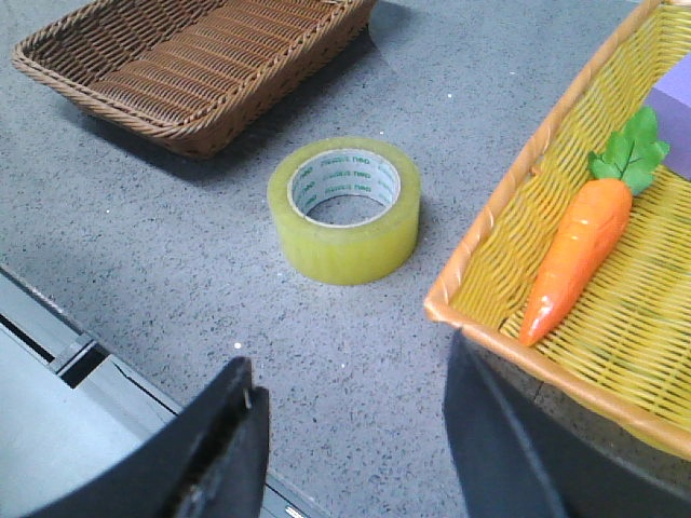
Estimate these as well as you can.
Operator: What distance separates point x=221, y=382 from the camera? A rough figure will do.
Robot: 4 in
Operator: How far is the toy carrot near x=574, y=251 from me, looking through this camera? A rough figure will do.
Robot: 13 in
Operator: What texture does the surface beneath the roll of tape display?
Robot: The surface has a speckled, granular texture.
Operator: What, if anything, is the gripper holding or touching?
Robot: Nothing
Operator: Is point x=233, y=152 or is point x=117, y=288 the farther one from the camera?
Robot: point x=233, y=152
Operator: I want the depth gap: how far behind point x=201, y=397 is point x=358, y=151? A rough figure will do.
Robot: 12 in
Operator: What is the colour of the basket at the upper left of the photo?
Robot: The basket at the upper left is brown.
